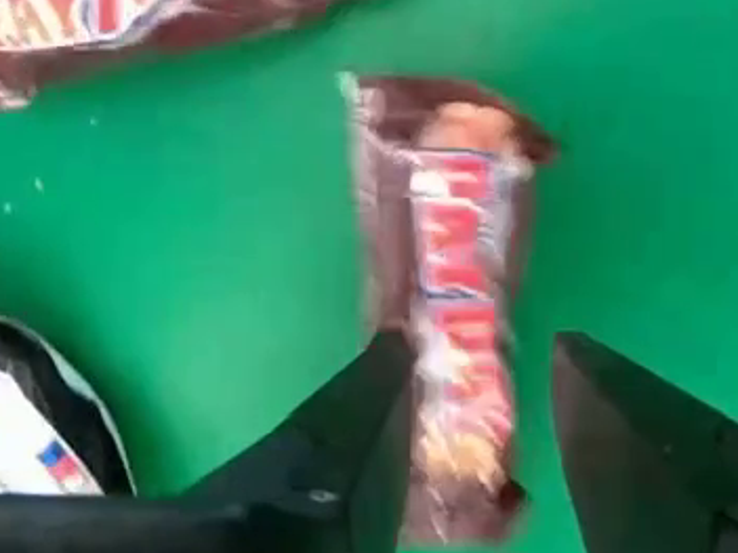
distance from camera to the spot at (158, 49)? A rough figure will do. Say it as you would aloud.
One hundred twenty-four millimetres.
Straight-line distance, the spot at (303, 118) to the spot at (484, 371)? A rough figure will do. Say it as you would aloud.
Seventy millimetres.
Which is the closer of the two, the spot at (484, 371) or the spot at (303, 118)?
The spot at (484, 371).
